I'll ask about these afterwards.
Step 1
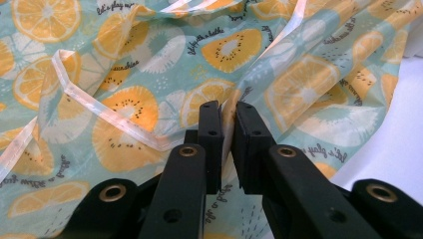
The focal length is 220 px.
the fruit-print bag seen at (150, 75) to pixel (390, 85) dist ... 0.177 metres
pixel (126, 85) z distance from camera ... 0.167 metres
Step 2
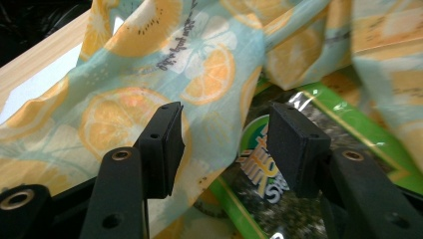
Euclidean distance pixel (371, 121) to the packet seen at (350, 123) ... 0.011 metres
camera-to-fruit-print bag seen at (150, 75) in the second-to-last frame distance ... 0.170 metres
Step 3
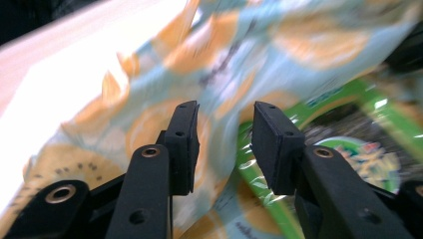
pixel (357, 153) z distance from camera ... 0.128 metres
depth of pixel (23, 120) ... 0.204 metres
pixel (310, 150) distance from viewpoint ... 0.072 metres
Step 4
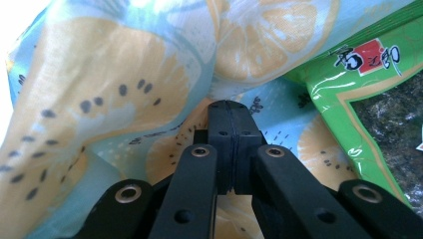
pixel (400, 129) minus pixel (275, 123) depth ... -0.025 metres
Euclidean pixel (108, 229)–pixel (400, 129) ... 0.100 metres
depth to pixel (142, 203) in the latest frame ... 0.056 metres
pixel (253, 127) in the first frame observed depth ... 0.087 metres
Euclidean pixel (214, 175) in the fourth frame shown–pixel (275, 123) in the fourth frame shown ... 0.055 metres
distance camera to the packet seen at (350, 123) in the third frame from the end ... 0.134 metres
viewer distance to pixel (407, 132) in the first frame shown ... 0.166 metres
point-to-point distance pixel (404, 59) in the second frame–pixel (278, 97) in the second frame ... 0.069 metres
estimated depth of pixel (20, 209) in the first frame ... 0.109 metres
